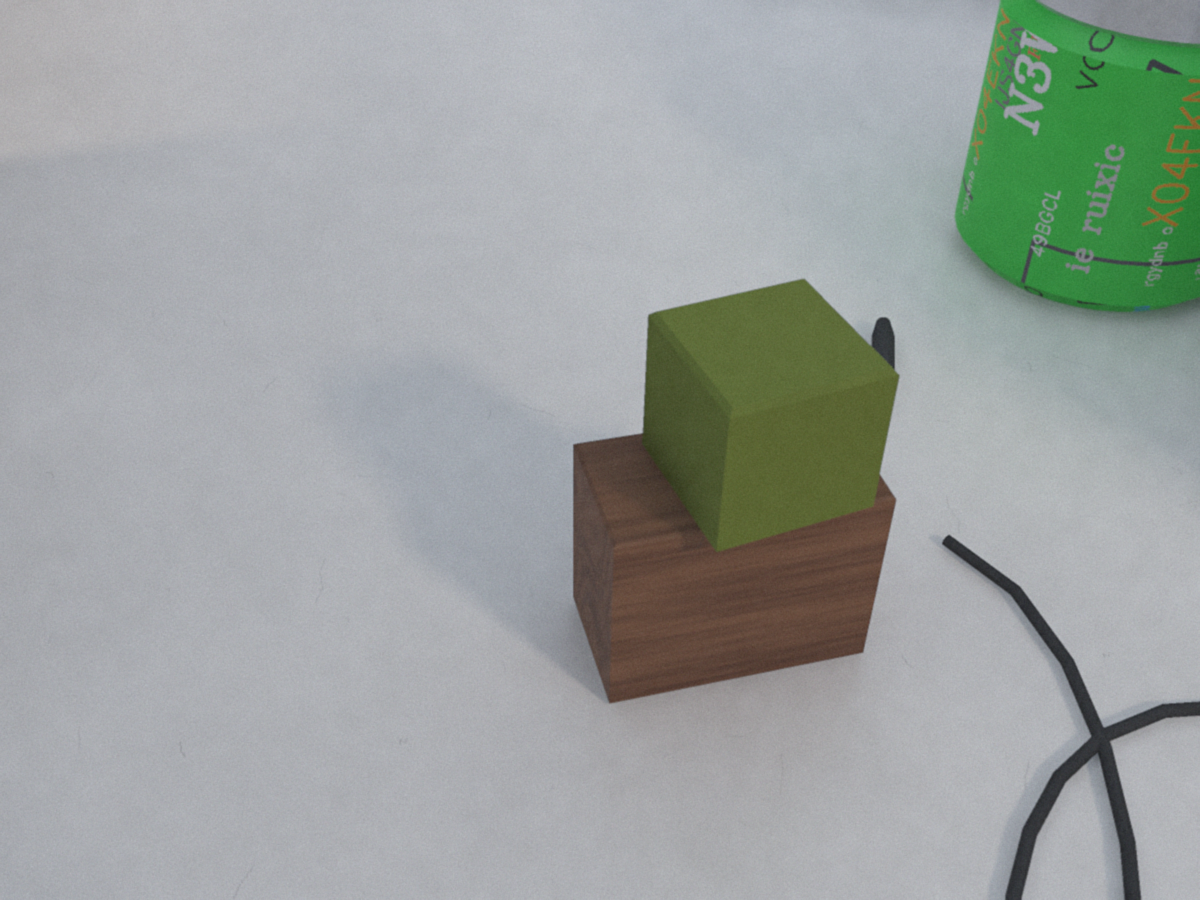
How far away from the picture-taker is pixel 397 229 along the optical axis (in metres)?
0.416

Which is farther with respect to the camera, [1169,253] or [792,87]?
[792,87]

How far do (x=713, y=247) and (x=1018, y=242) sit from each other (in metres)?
0.092

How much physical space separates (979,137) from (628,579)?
21.4 centimetres

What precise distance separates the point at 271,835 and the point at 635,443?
103mm

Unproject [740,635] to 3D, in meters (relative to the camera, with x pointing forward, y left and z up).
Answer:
(0.266, -0.029, -0.038)

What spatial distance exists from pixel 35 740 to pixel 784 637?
15.4cm

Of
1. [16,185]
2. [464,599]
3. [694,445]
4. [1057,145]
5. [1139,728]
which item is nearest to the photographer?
[694,445]

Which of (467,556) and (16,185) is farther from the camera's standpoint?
(16,185)

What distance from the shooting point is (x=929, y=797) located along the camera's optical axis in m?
0.253

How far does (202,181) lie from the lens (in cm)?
43.9

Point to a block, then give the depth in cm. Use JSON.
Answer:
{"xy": [765, 411], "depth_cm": 21.9}

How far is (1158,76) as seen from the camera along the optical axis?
0.334m

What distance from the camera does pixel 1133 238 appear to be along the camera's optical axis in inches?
14.29

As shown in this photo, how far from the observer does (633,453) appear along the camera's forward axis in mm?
260

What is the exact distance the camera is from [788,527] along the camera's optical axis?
241 millimetres

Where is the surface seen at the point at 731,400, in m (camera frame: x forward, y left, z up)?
(0.219, -0.022, 0.008)

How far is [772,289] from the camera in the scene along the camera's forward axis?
24.6 cm
